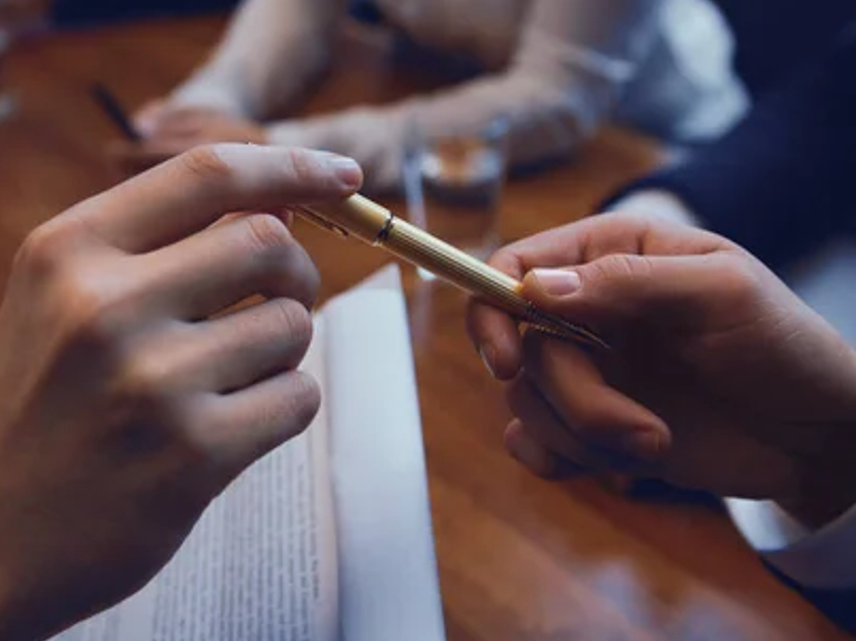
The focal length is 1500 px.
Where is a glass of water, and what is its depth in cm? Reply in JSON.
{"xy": [457, 185], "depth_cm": 103.4}
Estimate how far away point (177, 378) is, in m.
0.62
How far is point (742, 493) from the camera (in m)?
0.76
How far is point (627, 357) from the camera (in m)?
0.74
